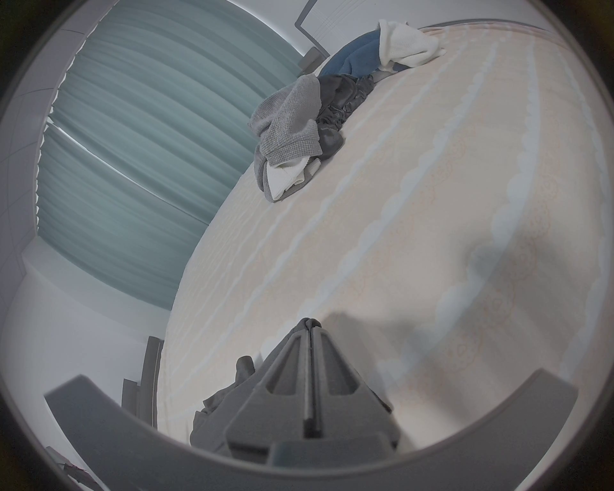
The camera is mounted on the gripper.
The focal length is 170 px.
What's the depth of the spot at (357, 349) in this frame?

about 9.4 centimetres

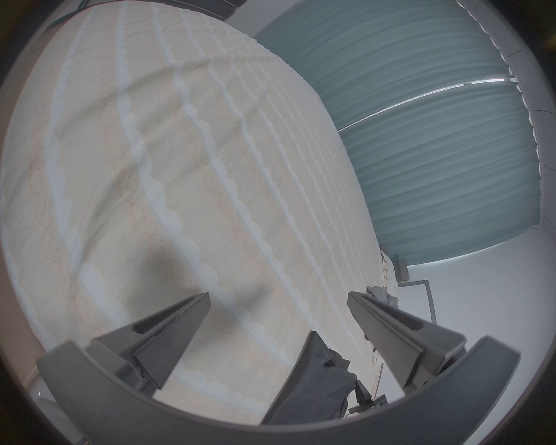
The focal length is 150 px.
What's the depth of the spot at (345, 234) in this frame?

about 45.1 centimetres

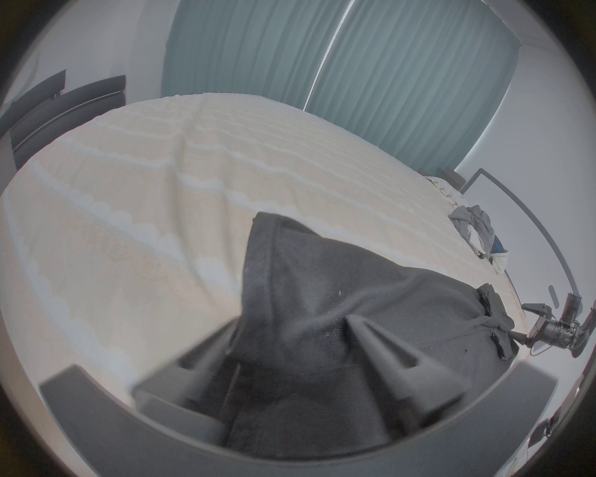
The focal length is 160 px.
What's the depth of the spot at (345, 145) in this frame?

about 50.2 centimetres

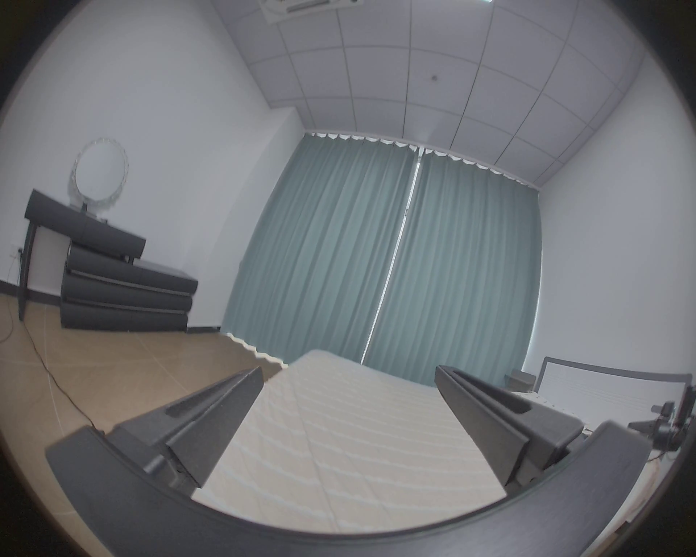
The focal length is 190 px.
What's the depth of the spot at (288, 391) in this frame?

about 66.2 centimetres

